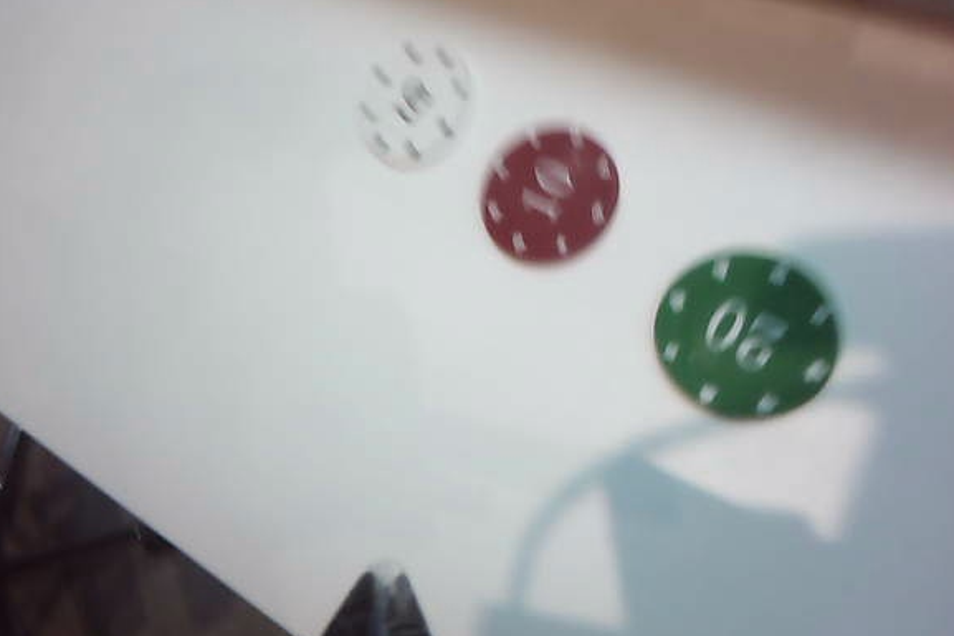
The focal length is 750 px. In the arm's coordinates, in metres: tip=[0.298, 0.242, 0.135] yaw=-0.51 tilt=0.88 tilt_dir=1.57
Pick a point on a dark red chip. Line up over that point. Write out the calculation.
Dark red chip: pixel (549, 202)
Going straight down, the gripper lands at: (633, 511)
Gap right in the picture ~ -0.020 m
Gap up in the picture ~ 0.079 m
Picture right, in the arm's axes = (cos(yaw), sin(yaw)) = (cos(-0.51), sin(-0.51)) = (0.873, -0.488)
Picture up, in the arm's axes = (-sin(yaw), cos(yaw)) = (0.488, 0.873)
Move = gap right * picture right + gap up * picture up = -0.020 * (0.873, -0.488) + 0.079 * (0.488, 0.873) = (0.021, 0.079) m
New position = tip + move = (0.298, 0.242) + (0.021, 0.079) = (0.319, 0.321) m
Distance to move = sqrt(0.021**2 + 0.079**2) = 0.082 m
Lined up already (within 0.02 m)? 0.082 >= 0.02, so no
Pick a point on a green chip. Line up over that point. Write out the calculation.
Green chip: pixel (744, 322)
Going straight down, the gripper lands at: (633, 511)
Gap right in the picture ~ 0.027 m
Gap up in the picture ~ 0.044 m
Picture right, in the arm's axes = (cos(yaw), sin(yaw)) = (cos(-0.51), sin(-0.51)) = (0.873, -0.488)
Picture up, in the arm's axes = (-sin(yaw), cos(yaw)) = (0.488, 0.873)
Move = gap right * picture right + gap up * picture up = 0.027 * (0.873, -0.488) + 0.044 * (0.488, 0.873) = (0.045, 0.025) m
New position = tip + move = (0.298, 0.242) + (0.045, 0.025) = (0.343, 0.267) m
Distance to move = sqrt(0.045**2 + 0.025**2) = 0.051 m
Lined up already (within 0.02 m)? 0.051 >= 0.02, so no
